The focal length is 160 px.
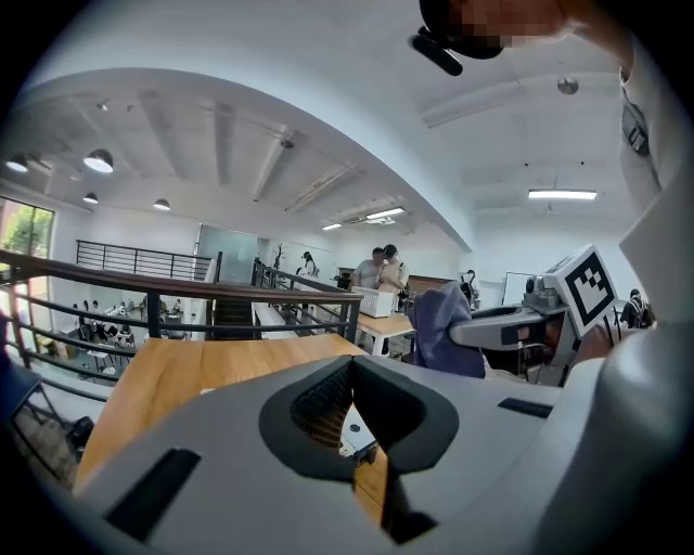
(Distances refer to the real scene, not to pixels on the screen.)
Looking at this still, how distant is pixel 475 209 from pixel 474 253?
43.92 inches

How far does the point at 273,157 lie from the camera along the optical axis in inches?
116.26

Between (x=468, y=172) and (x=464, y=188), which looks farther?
(x=464, y=188)

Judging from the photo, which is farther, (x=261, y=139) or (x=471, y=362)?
(x=261, y=139)

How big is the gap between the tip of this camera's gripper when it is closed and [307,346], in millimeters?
751

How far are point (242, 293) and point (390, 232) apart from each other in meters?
5.243

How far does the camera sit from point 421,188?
63.65 inches

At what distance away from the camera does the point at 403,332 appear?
1375 millimetres

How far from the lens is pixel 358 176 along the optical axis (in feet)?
11.424

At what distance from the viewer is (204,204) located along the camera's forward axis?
418.8 cm

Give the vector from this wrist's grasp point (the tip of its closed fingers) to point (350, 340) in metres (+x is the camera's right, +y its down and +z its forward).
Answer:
(0.016, 0.466, 1.140)

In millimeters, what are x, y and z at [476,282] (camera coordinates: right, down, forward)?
(2667, 137, 2886)

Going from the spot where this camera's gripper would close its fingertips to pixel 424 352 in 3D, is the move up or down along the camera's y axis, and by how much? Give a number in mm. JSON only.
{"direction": "down", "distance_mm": 37}

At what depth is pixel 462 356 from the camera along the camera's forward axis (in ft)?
0.496

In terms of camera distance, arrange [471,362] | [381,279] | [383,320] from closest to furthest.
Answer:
[471,362]
[383,320]
[381,279]

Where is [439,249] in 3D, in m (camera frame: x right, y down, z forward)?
(2.535, -0.718, 4.149)

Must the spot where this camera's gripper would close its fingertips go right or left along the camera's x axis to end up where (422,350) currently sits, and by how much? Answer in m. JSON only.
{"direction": "right", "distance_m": 0.081}

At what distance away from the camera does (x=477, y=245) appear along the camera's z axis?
3.294 m

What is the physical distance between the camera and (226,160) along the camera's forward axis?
318.4 centimetres

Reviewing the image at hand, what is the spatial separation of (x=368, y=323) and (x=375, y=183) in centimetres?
355.1

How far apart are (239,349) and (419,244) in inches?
195.38

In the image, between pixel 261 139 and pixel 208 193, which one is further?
pixel 208 193

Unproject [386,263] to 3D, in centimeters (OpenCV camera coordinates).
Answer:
(54.8, -16.8, 227.4)

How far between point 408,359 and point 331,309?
89.0 centimetres

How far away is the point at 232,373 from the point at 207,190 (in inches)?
254.21

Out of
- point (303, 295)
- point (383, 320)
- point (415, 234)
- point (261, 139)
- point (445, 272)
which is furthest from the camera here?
point (415, 234)

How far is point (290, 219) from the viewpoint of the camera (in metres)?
5.980
